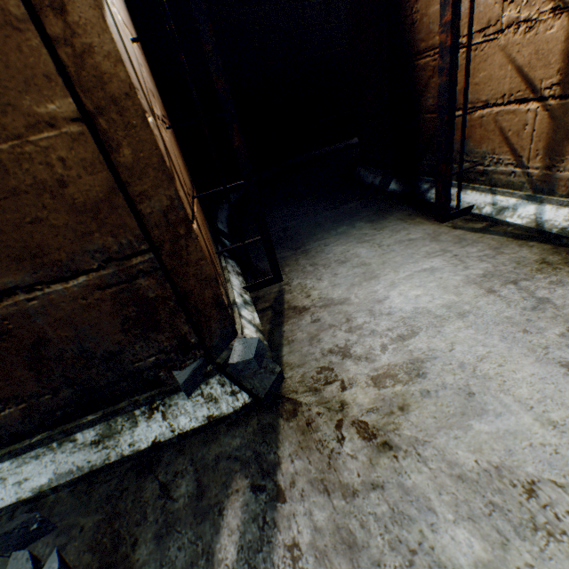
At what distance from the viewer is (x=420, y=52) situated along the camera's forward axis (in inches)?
74.8

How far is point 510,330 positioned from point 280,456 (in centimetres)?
92

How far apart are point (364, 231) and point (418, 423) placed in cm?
148

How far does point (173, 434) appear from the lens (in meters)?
0.95

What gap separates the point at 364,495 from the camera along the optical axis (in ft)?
2.33

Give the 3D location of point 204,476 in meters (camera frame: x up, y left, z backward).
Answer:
(-0.57, 0.24, -0.85)

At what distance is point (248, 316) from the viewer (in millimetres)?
1331

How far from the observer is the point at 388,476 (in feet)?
2.41

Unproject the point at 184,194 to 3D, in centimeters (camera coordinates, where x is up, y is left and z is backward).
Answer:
(31, 34, -98)

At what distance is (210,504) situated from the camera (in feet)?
2.55

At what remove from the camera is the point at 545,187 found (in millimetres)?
1467

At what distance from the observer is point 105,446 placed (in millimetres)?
926

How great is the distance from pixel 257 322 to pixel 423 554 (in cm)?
94

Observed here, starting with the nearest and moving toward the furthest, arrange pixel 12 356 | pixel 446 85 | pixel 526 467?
pixel 526 467
pixel 12 356
pixel 446 85

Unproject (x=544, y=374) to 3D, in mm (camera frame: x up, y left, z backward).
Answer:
(-273, -786, -860)

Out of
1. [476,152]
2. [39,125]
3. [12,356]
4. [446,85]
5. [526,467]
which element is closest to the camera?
[39,125]

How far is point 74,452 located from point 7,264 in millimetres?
634

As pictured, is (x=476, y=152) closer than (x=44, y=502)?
No

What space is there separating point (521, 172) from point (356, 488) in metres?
1.79

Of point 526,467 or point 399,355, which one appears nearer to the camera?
point 526,467

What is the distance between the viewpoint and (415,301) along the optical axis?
1.28m

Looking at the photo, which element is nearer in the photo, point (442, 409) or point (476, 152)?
point (442, 409)

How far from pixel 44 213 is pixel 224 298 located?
23.0 inches
